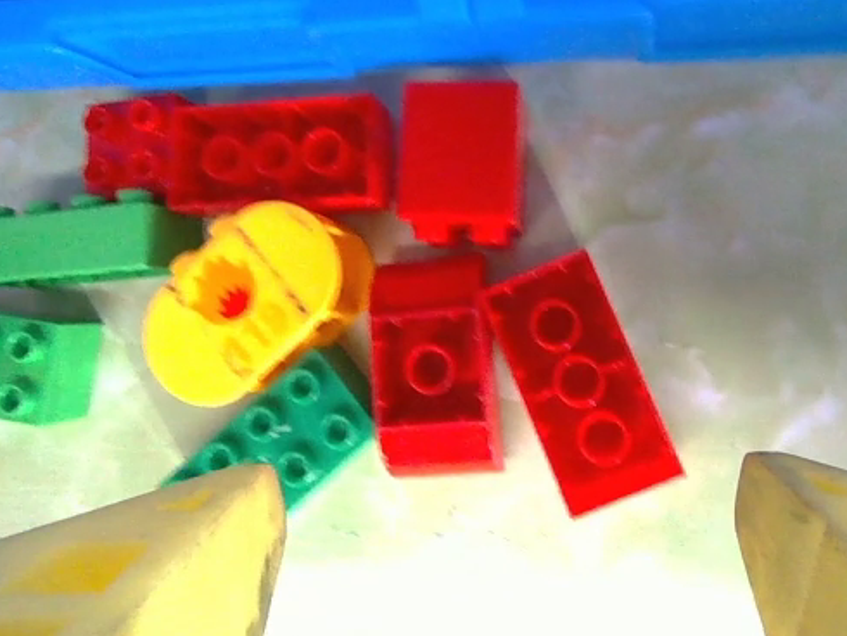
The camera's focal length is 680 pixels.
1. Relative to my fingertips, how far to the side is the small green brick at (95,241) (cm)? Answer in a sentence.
Lining my fingers up with the small green brick at (95,241) takes a sideways move of 11.8 cm left.
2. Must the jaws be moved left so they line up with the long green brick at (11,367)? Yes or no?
Yes
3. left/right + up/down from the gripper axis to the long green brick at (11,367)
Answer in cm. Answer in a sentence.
The alignment correction needed for the long green brick at (11,367) in gripper coordinates is 15.2 cm left and 5.3 cm down.
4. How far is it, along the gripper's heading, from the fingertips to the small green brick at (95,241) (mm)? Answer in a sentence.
Along the gripper's pointing direction, the small green brick at (95,241) lies ahead of the fingertips by 105 mm.
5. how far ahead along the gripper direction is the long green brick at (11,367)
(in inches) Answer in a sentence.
Depth-wise, along the approach, the long green brick at (11,367) lies in front of the fingers by 3.9 in.
